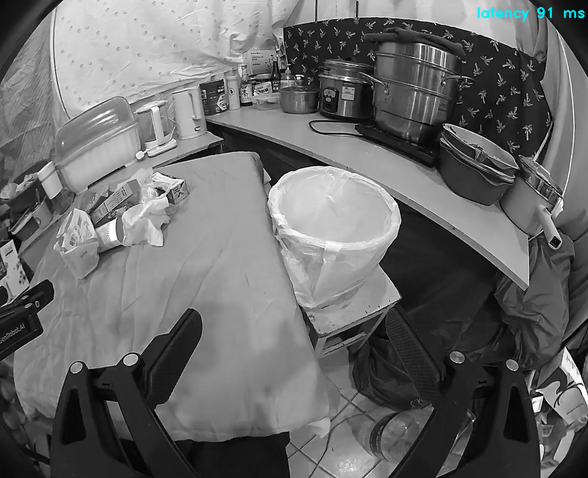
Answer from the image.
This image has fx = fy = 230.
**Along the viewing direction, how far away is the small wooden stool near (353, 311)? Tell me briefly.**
Roughly 21.6 in from the viewpoint.

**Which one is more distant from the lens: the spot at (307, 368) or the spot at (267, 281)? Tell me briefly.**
The spot at (267, 281) sits farther back.

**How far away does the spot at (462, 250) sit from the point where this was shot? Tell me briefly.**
17.3 in, roughly.

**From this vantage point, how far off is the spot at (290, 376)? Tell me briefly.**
Approximately 9.4 in.

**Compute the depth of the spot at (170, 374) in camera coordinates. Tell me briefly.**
Estimated at 2.8 in.

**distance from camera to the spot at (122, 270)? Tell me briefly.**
12.7 in from the camera.

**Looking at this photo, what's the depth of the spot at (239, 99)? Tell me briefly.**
It's 38.9 in away.

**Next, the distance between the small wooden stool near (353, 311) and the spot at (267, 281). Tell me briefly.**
I get 12.2 in.

